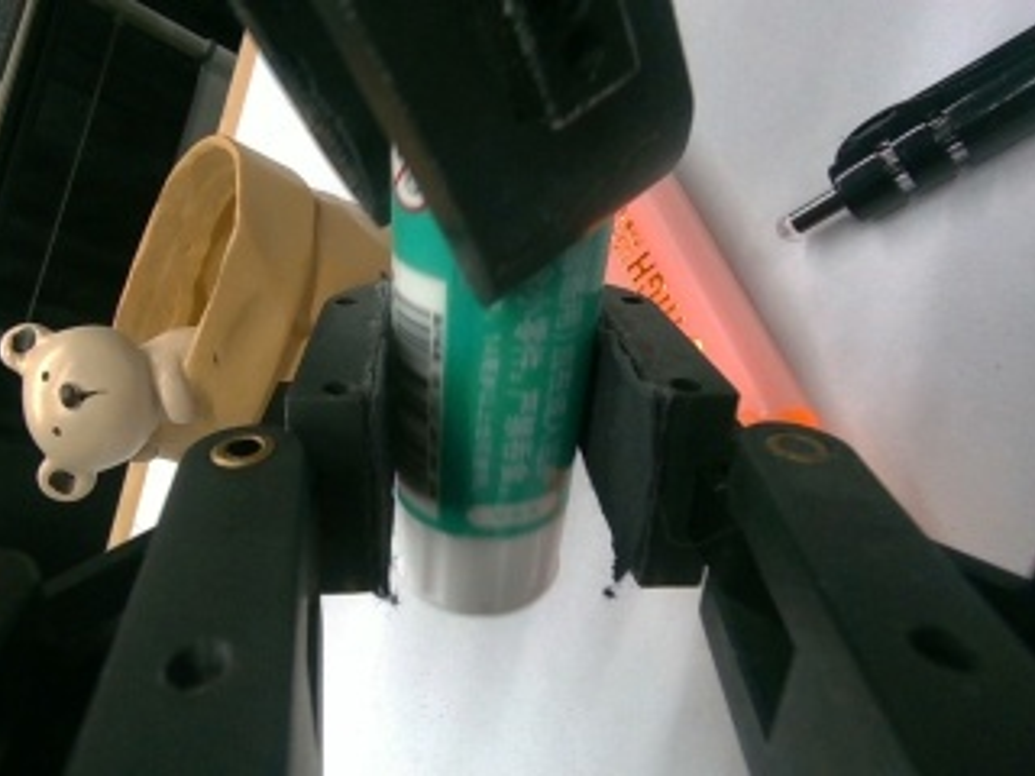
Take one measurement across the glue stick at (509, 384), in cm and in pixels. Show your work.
True span: about 2.3 cm
Endpoints: (396, 384), (583, 384)
Apparent span = 583 - 396 = 187 px
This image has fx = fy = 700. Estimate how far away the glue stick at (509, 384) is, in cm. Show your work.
Distance from the camera = focal length * true span / apparent span = 700 * 2.3 / 187 = 8.6 cm
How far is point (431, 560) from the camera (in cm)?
9.5
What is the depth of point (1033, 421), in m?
0.10
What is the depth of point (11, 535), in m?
1.50
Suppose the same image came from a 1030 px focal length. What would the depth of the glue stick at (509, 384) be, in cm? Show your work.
Distance from the camera = focal length * true span / apparent span = 1030 * 2.3 / 187 = 12.7 cm
